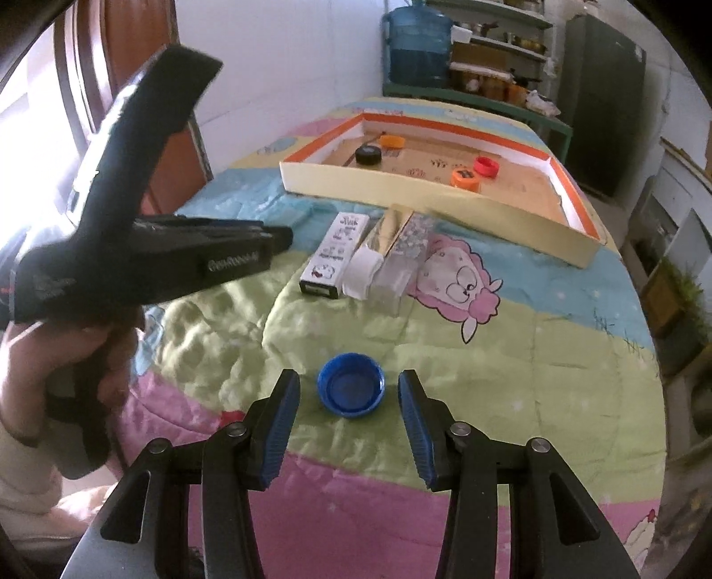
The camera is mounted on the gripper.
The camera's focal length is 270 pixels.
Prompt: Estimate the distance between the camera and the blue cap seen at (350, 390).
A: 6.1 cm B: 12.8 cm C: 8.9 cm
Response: B

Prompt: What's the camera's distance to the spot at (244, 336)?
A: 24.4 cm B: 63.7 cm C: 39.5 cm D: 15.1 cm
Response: D

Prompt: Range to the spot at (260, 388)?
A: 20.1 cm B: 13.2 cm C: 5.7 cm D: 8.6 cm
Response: B

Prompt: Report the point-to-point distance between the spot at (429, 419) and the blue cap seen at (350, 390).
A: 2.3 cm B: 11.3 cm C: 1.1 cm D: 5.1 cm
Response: D

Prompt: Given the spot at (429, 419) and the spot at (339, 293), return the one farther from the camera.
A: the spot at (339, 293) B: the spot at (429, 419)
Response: A

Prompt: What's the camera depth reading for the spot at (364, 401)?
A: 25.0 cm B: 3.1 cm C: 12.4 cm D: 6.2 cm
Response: C

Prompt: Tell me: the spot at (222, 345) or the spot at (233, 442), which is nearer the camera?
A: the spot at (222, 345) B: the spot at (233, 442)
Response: B

